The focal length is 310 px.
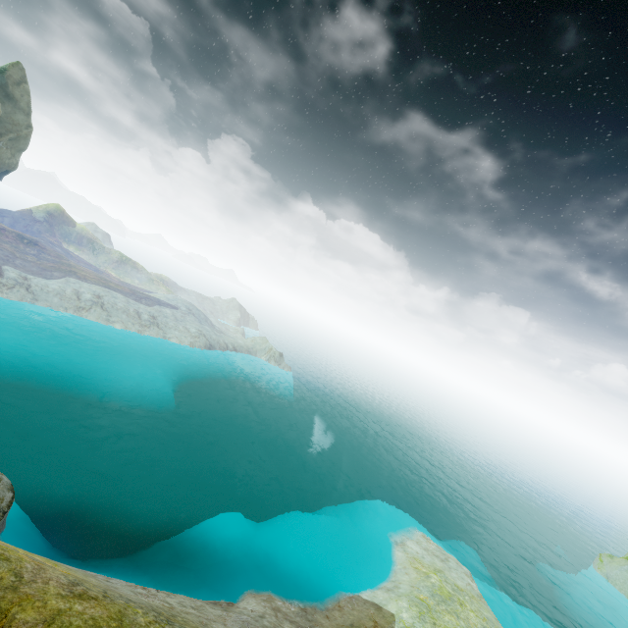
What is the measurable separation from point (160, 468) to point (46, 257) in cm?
3660

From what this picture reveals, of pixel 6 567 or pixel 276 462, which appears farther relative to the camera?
pixel 276 462

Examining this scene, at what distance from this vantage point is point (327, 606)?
15625 millimetres

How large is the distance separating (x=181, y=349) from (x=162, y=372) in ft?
27.4

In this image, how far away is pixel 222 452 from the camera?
139ft

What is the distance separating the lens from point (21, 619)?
5082mm

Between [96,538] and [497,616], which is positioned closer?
[497,616]

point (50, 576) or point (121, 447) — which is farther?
point (121, 447)

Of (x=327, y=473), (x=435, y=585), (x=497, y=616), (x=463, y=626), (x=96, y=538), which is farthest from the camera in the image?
(x=327, y=473)

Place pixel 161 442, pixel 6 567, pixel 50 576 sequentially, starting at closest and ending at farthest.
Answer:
pixel 6 567 → pixel 50 576 → pixel 161 442

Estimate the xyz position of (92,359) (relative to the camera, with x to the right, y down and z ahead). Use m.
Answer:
(-23.78, 4.90, 33.75)

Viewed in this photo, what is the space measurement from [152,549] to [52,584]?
15249 mm

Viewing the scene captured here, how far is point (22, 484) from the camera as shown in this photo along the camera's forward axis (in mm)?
26062

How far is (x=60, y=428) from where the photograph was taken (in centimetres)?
2981

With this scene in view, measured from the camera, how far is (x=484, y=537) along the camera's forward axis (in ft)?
176

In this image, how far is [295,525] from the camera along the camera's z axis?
21984 millimetres

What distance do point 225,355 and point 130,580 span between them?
43039 millimetres

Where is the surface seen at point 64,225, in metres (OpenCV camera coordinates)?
(-49.86, -17.73, 62.69)

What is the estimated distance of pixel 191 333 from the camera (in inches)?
2016

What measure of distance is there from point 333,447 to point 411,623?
47418 millimetres

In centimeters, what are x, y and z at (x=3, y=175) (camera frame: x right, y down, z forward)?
(-5295, -2367, 5353)

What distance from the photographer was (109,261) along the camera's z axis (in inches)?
2601

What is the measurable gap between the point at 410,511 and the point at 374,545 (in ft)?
116
